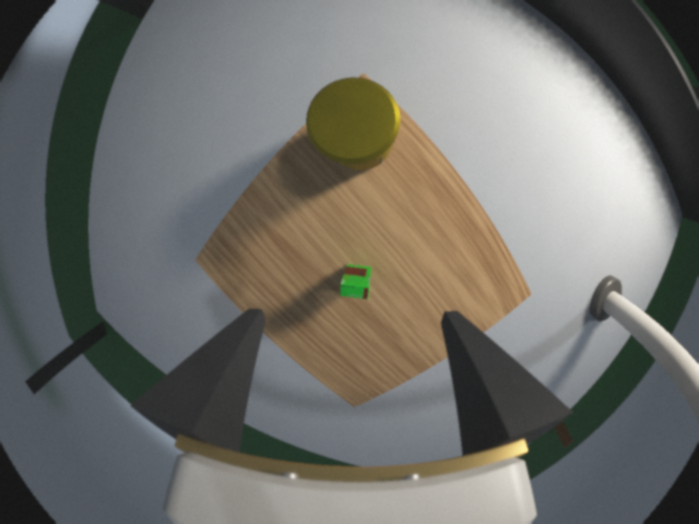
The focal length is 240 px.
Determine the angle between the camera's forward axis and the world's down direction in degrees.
20
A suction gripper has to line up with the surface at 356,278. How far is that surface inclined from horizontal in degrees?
90
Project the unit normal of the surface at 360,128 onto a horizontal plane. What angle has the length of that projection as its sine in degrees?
0
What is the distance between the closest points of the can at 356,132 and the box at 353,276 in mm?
119
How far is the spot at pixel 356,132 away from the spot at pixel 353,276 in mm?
160
